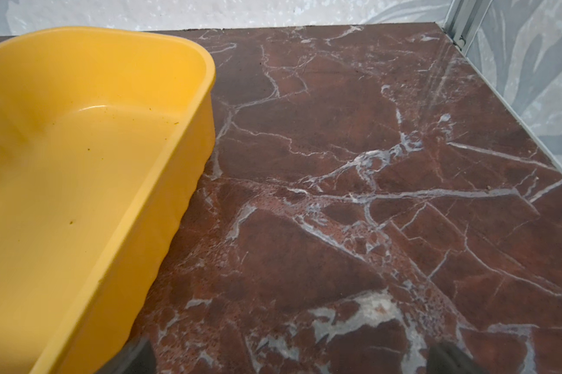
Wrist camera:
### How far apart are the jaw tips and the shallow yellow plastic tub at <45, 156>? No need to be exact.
about 24 cm

